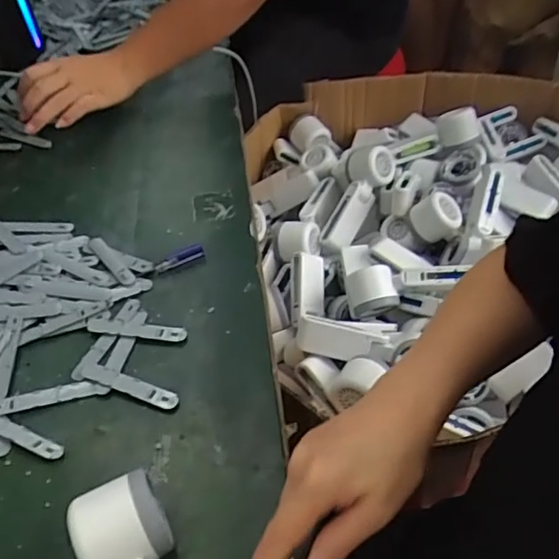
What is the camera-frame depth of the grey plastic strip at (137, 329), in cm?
53.7
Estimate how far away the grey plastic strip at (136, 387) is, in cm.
48.7
